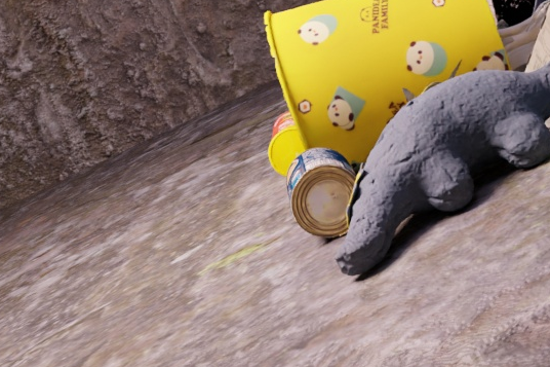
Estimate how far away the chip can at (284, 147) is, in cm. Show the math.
Opposite edges: (286, 112), (285, 175)
Real span across the line of sight ≈ 9.4 cm
Span in the image = √((286 - 285)² + (175 - 112)²) = 63 px
Focal length ≈ 940 px
Depth = focal length · real span / span in the image = 940 · 9.4 / 63 = 140.3 cm
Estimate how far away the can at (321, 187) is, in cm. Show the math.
Opposite edges: (322, 148), (322, 237)
Real span across the line of sight ≈ 9.3 cm
Span in the image = 237 - 148 = 89 px
Depth = focal length · real span / span in the image = 940 · 9.3 / 89 = 98.2 cm
